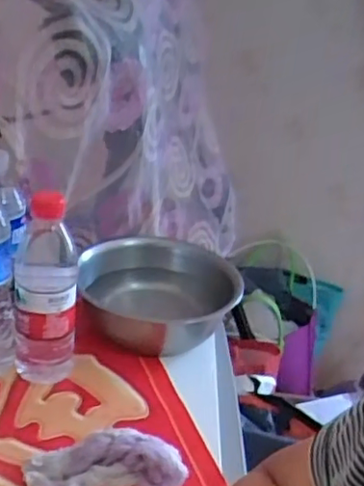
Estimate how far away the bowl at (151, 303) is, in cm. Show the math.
Endpoints: (78, 292), (243, 292)
Real size ~ 20.5 cm
Size in the image = 243 - 78 = 165 px
Focal length ~ 620 px
Depth = focal length * real size / size in the image = 620 * 20.5 / 165 = 77.0 cm
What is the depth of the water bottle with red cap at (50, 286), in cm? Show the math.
Endpoints: (48, 190), (41, 383)
Real size ~ 20.4 cm
Size in the image = sqrt((48 - 41)**2 + (383 - 190)**2) = 193 px
Depth = focal length * real size / size in the image = 620 * 20.4 / 193 = 65.5 cm
